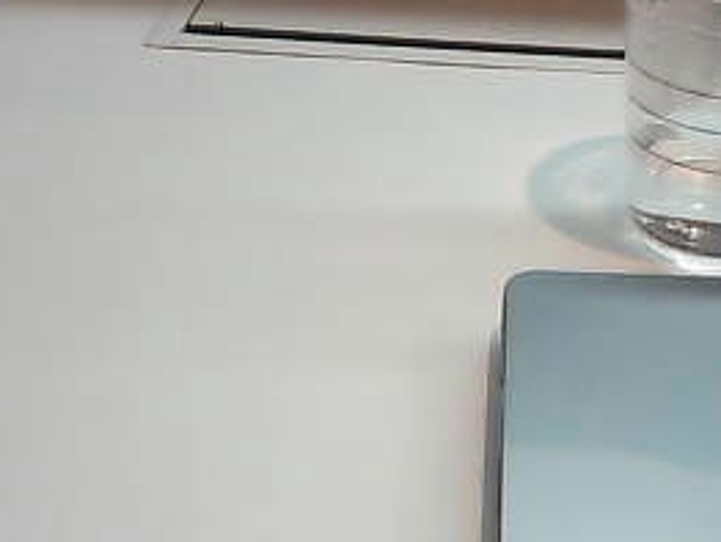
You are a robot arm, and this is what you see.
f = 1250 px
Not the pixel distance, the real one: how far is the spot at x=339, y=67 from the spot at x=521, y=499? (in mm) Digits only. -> 311
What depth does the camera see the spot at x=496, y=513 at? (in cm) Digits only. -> 29.2
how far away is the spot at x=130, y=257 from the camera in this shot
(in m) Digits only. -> 0.425
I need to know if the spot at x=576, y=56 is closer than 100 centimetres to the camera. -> Yes.
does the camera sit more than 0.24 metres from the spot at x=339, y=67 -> Yes.
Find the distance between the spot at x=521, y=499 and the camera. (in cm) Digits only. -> 28.9
